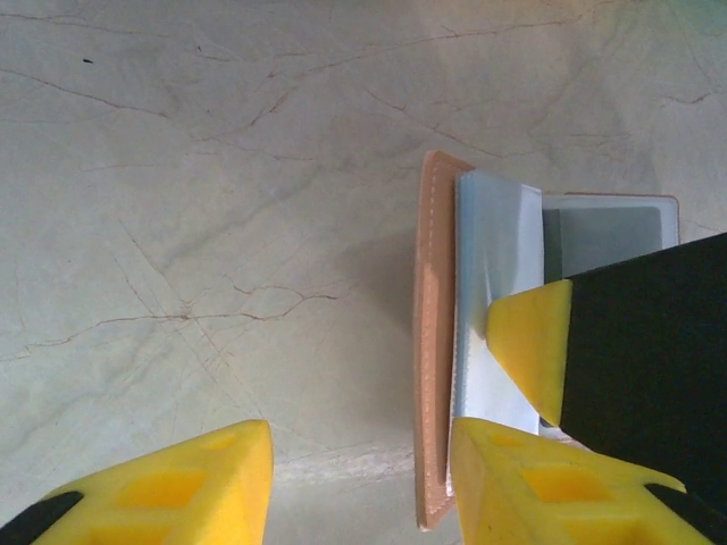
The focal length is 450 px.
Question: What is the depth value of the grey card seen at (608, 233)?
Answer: 17 cm

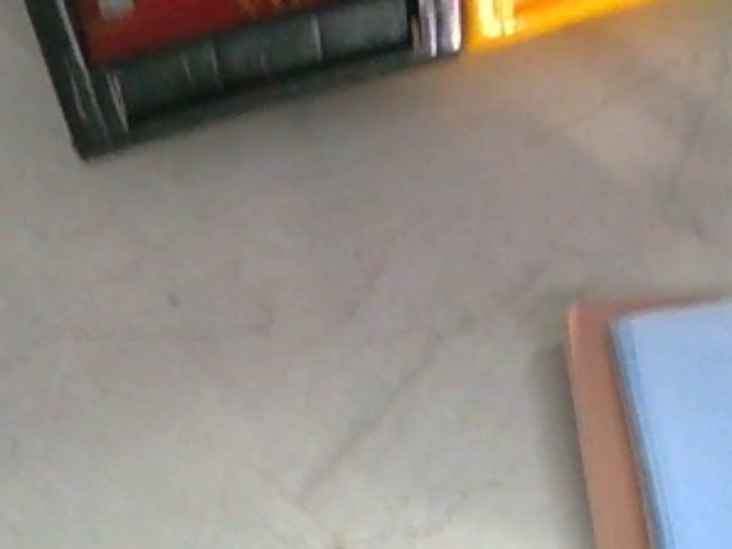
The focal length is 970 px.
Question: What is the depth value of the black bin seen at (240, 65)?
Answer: 28 cm

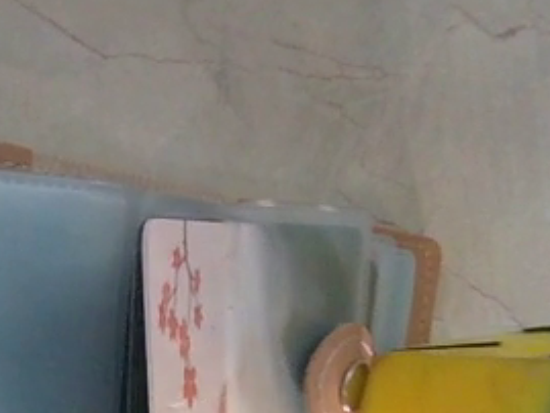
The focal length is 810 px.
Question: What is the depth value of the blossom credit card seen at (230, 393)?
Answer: 13 cm

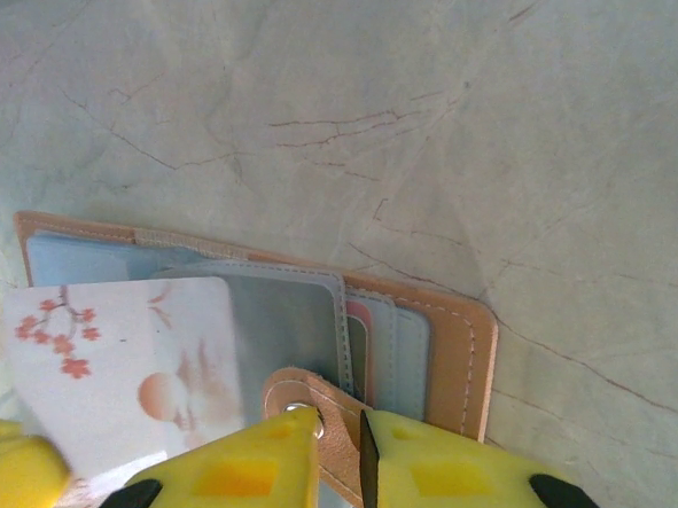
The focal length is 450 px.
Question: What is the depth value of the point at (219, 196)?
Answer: 11 cm

